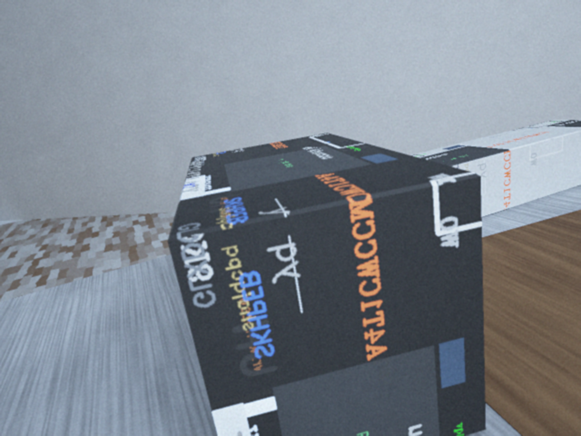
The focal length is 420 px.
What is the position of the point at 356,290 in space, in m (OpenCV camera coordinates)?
(0.015, 0.016, 0.092)

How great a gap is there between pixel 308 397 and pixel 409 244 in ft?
0.140

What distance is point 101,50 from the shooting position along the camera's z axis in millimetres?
3039

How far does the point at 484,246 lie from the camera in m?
0.218

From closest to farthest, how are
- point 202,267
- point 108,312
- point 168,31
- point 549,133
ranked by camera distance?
point 202,267
point 108,312
point 549,133
point 168,31

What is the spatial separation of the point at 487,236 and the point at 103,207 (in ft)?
12.238

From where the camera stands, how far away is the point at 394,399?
0.103 metres

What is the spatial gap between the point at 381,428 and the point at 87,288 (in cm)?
20.5

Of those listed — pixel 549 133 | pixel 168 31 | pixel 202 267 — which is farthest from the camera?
pixel 168 31

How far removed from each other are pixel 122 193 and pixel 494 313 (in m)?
3.585

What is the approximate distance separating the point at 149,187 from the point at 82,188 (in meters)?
0.700

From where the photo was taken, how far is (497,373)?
0.130 m

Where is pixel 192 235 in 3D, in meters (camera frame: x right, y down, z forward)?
(-0.019, 0.003, 0.082)

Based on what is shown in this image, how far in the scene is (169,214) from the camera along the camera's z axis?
325.1 cm

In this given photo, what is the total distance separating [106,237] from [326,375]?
310.3cm

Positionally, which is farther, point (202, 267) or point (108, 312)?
point (108, 312)

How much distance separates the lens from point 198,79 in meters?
2.857

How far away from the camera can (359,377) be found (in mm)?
99

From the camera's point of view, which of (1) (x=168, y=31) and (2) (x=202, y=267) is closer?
(2) (x=202, y=267)

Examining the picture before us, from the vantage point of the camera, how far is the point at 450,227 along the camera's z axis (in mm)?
93

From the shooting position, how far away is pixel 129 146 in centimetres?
324.2

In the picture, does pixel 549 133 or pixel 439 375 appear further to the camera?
pixel 549 133

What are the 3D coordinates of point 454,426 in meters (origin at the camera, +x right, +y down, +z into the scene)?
(0.043, 0.054, 0.109)
